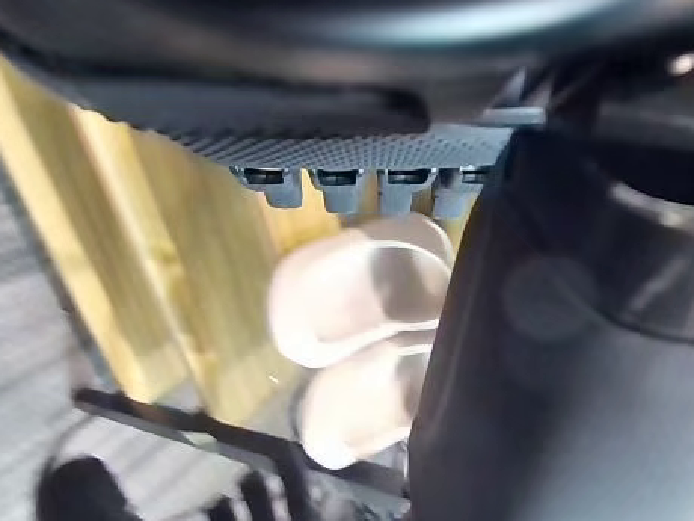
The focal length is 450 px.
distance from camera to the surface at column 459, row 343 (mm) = 64
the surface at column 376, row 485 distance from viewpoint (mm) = 333
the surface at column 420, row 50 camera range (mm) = 44
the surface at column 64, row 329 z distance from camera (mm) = 645
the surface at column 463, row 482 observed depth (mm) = 66
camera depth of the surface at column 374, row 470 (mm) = 350
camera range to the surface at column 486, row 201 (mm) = 60
